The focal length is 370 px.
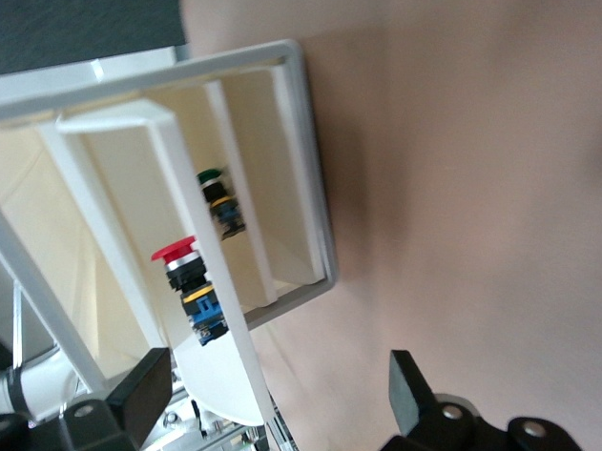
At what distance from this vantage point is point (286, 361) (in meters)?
0.946

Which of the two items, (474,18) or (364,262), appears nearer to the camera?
(474,18)

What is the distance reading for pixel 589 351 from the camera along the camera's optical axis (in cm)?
19.8

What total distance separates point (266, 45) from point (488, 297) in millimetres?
278

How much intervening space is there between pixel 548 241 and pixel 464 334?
11.7 centimetres

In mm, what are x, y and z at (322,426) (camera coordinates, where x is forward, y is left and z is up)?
(835, -50, -460)

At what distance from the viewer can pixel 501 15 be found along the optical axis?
0.587ft

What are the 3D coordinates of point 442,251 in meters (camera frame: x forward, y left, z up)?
(0.276, -0.106, -0.019)

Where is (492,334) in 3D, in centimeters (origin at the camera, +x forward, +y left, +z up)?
(25.8, -13.6, -7.7)

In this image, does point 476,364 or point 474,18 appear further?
point 476,364

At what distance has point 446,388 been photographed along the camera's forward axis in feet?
1.096

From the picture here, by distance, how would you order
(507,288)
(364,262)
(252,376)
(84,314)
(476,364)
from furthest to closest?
(84,314)
(364,262)
(252,376)
(476,364)
(507,288)

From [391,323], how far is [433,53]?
0.263m

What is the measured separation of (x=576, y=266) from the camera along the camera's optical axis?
188 millimetres

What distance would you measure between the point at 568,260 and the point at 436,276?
10.8 centimetres

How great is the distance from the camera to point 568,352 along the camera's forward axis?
0.687 ft

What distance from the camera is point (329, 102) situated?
1.129 ft

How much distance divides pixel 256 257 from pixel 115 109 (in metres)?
0.204

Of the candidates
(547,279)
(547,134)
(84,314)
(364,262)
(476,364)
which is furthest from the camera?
(84,314)

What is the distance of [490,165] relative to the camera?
213 millimetres

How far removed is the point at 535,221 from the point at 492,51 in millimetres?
93

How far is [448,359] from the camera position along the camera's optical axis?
31.6cm
